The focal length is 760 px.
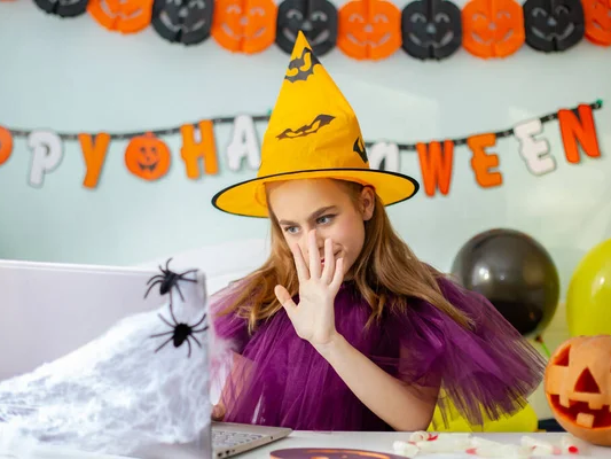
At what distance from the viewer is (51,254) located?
138 inches

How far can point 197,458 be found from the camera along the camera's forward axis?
101cm

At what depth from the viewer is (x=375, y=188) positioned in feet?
6.42

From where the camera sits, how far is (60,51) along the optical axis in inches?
139

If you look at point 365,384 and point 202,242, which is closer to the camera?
point 365,384

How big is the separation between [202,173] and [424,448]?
2491 millimetres

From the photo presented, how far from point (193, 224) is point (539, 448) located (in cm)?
252

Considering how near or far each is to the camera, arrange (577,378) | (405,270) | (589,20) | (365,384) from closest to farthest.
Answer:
(577,378)
(365,384)
(405,270)
(589,20)

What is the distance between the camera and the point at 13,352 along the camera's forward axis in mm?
1101

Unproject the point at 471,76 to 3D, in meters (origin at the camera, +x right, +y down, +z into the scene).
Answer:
(0.76, -0.70, 3.47)

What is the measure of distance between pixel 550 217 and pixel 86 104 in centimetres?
219

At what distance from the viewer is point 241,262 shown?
3.50 meters

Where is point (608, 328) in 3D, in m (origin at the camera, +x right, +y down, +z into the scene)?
(1.11, 0.36, 2.79)

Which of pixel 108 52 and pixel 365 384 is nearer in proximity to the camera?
pixel 365 384

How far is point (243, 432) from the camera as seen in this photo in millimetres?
1390

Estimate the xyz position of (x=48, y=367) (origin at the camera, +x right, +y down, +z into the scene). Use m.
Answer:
(-0.36, 0.19, 1.06)

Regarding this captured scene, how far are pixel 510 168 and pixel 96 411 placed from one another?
8.99ft

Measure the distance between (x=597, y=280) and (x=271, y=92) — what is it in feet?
5.42

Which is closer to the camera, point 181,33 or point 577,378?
point 577,378

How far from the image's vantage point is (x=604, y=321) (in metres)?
2.79

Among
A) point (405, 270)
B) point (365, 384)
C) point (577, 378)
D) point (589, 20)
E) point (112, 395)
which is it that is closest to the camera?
point (112, 395)

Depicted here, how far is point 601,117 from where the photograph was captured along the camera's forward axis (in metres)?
3.43

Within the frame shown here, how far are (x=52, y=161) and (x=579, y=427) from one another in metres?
2.85
